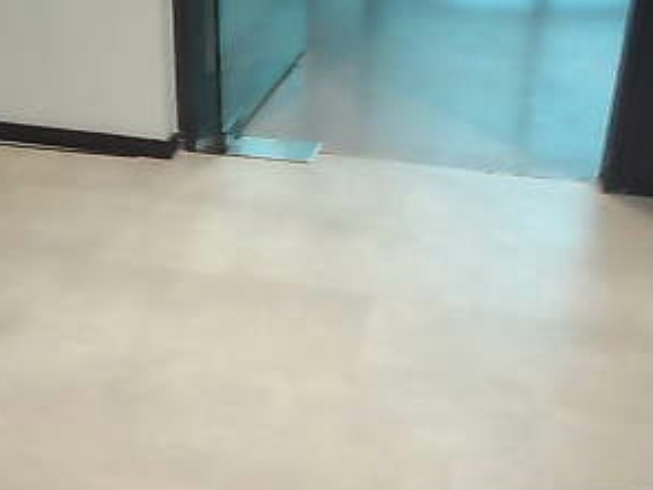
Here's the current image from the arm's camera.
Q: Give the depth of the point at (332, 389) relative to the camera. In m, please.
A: 1.68
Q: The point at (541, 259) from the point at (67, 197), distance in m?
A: 1.09
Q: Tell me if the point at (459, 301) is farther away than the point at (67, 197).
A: no
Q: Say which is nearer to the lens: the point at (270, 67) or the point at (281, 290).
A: point at (281, 290)
